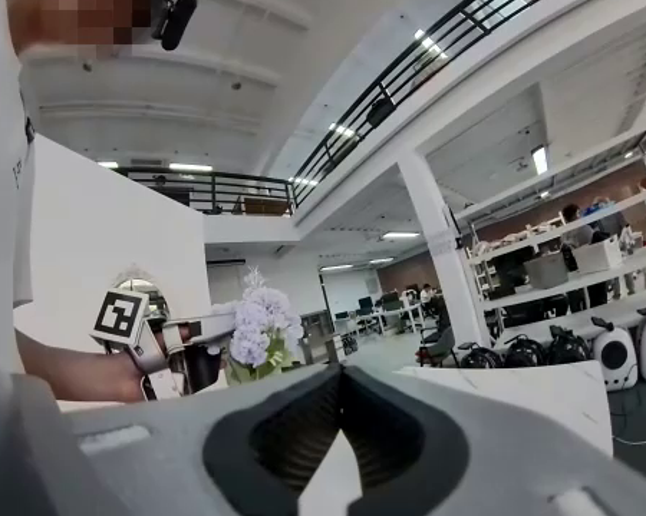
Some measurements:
what depth is the point at (378, 198) at
[metres] Round it. Return JSON. Answer: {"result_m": 3.4}
depth of the point at (264, 268)
[metres] Round it. Return JSON. Answer: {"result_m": 4.9}
Depth-wise, how much farther is the point at (224, 274) than the point at (223, 327)? [metres] Round it. Return JSON. Answer: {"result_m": 4.2}
Depth estimate for the point at (198, 347), please. [metres] Round it. Return JSON. Answer: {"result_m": 0.3}
